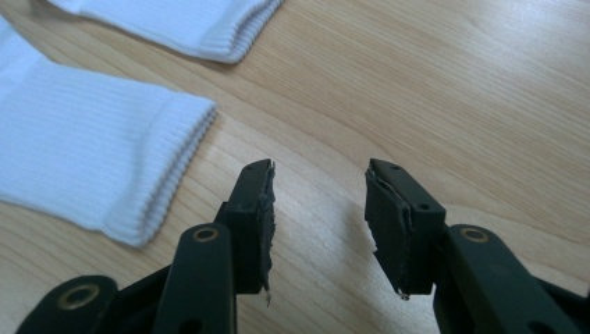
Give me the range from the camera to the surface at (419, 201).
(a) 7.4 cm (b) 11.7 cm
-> (a)
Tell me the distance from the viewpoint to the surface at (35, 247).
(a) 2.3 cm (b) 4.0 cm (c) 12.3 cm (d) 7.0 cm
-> (c)
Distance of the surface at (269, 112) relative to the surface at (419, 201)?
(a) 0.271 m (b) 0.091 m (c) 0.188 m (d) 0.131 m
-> (b)
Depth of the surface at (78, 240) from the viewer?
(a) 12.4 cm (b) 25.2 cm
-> (a)
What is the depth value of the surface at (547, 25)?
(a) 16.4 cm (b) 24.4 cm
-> (a)
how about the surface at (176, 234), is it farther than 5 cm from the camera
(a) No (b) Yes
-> (b)
